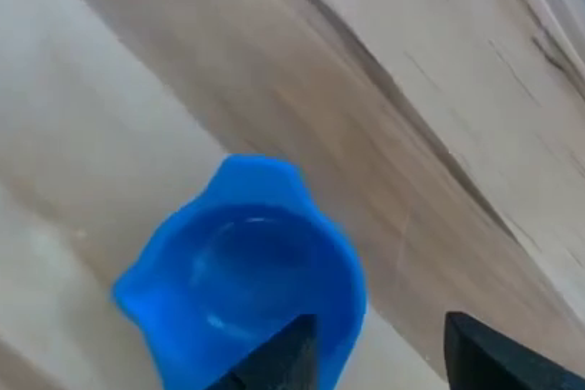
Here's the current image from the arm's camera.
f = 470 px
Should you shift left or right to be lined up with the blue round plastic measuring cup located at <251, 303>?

left

